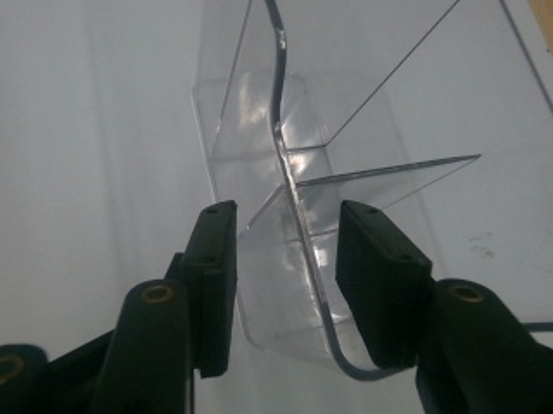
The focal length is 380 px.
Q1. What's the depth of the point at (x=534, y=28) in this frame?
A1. Roughly 0.271 m.

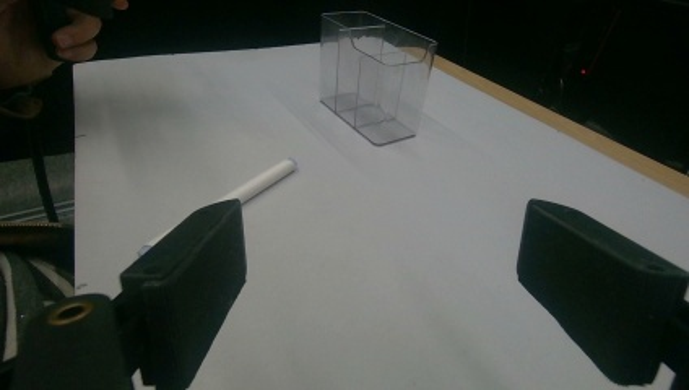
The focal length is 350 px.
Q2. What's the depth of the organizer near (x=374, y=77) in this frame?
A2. Roughly 0.337 m.

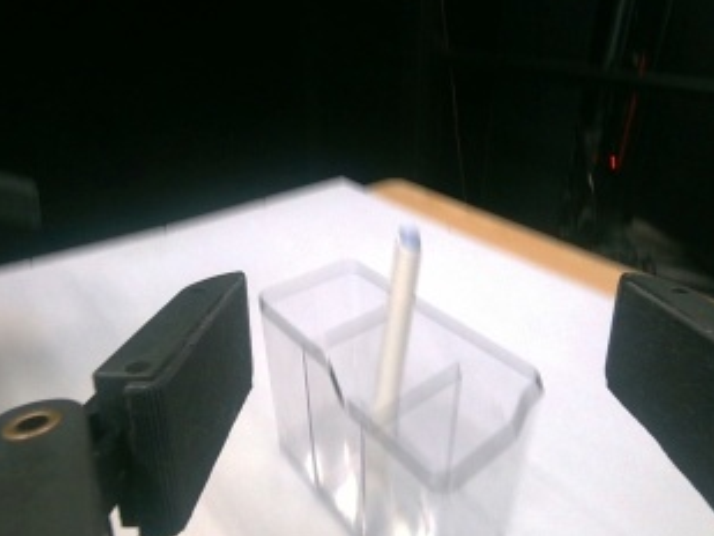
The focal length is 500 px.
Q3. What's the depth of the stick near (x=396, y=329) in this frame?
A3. Roughly 0.251 m.

